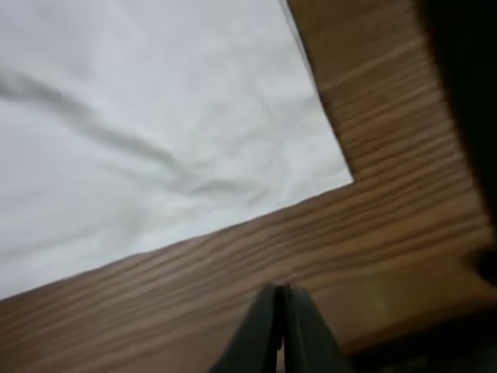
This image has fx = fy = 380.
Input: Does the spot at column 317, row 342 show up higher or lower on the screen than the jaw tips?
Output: The spot at column 317, row 342 is lower in the picture.
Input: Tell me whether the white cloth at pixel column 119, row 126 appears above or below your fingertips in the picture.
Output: In the picture, the white cloth at pixel column 119, row 126 is above the fingertips.
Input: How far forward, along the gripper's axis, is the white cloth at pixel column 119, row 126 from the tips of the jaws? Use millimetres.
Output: 121 mm more.
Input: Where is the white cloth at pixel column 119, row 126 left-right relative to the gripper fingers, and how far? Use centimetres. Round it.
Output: Should be 9 cm to the left.
